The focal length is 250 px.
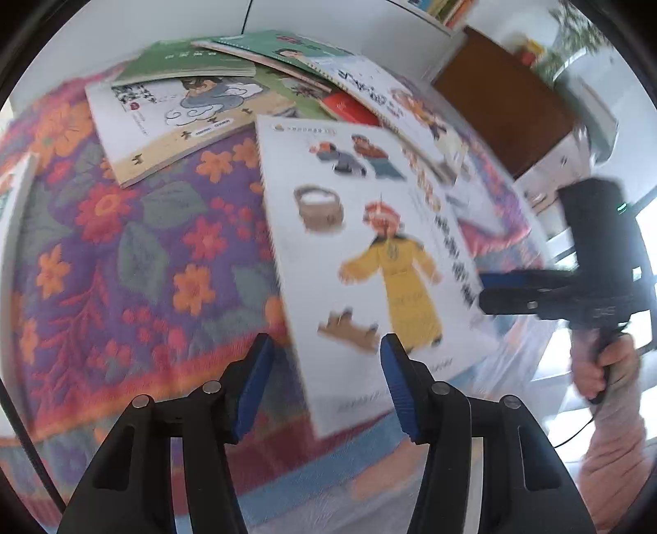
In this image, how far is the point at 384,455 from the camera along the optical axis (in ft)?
0.374

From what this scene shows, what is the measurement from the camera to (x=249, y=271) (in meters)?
0.130

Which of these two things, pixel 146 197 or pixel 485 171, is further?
pixel 485 171

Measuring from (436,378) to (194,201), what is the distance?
0.618 ft

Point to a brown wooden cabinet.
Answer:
(501, 90)

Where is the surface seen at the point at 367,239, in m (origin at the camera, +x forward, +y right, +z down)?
(0.158, 0.026, -0.022)

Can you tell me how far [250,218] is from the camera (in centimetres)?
14.3

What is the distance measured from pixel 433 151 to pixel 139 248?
0.285 metres

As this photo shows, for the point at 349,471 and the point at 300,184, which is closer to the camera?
the point at 349,471

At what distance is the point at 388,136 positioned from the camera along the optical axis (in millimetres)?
214

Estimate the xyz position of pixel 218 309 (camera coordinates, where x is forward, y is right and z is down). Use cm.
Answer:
(11.6, -5.3, 1.7)

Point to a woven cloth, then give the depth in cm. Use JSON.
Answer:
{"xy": [122, 255], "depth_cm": 10.4}

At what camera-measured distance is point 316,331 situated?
0.128 metres

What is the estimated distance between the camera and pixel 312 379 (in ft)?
0.389

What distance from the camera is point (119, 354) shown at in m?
0.086

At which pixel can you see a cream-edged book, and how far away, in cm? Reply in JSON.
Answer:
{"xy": [176, 119], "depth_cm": 14.8}

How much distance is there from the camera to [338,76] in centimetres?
21.1

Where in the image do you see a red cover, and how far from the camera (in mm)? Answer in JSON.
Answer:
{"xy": [350, 109], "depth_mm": 214}

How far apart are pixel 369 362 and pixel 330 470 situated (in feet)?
0.212

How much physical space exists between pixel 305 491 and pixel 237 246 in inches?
5.40

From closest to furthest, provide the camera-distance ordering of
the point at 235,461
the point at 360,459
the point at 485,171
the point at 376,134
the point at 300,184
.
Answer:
1. the point at 235,461
2. the point at 360,459
3. the point at 300,184
4. the point at 376,134
5. the point at 485,171

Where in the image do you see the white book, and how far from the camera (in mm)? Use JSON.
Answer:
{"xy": [368, 255], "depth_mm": 154}
